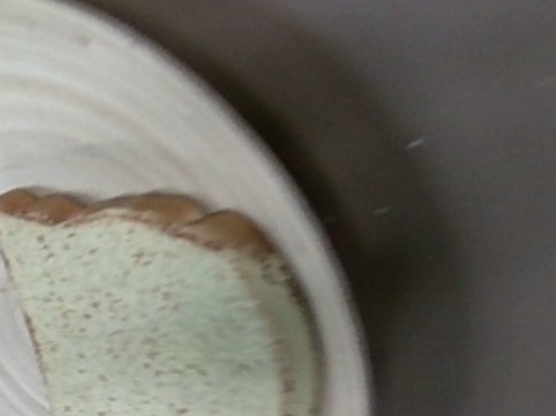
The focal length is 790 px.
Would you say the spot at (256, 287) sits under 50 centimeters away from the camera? yes
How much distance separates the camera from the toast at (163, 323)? 31.1 centimeters
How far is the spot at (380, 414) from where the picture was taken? 33.0 centimeters
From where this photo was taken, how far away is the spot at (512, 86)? 26.6 centimeters
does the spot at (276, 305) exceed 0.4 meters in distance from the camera no
